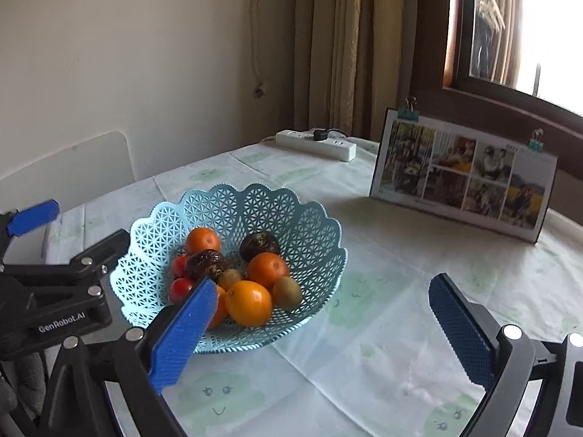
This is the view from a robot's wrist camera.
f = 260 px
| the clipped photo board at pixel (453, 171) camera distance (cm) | 35.7 |
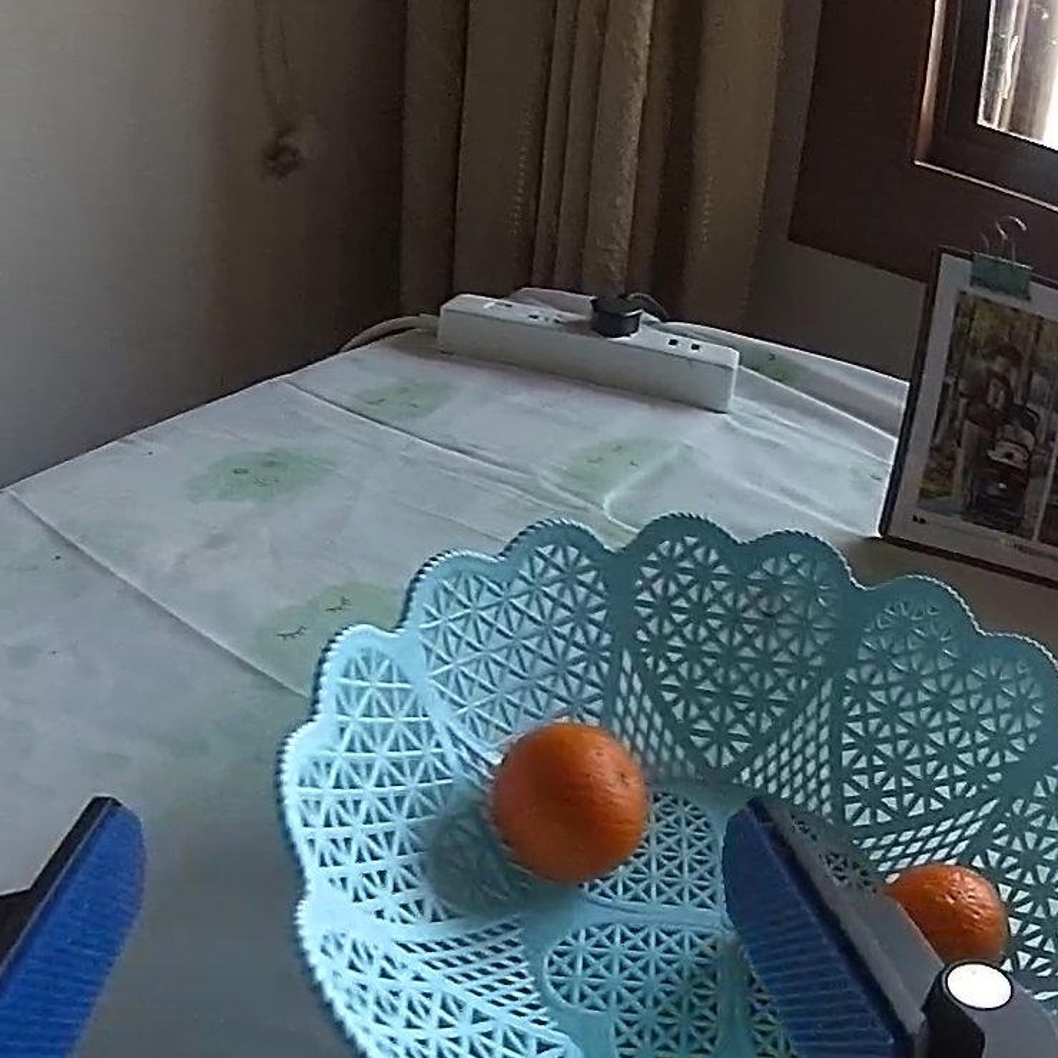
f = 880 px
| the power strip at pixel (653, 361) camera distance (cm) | 49.6 |
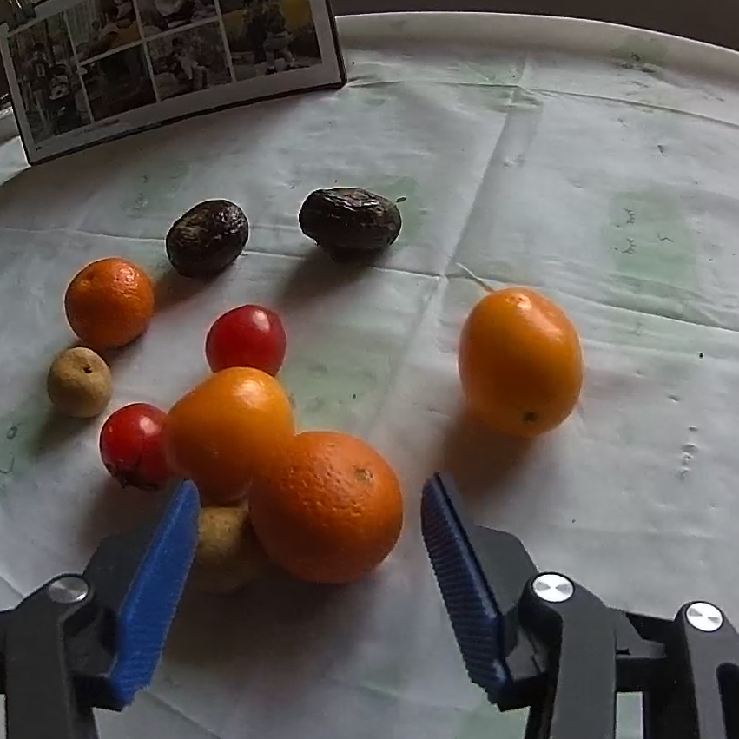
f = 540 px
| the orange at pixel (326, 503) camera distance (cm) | 11.6 |
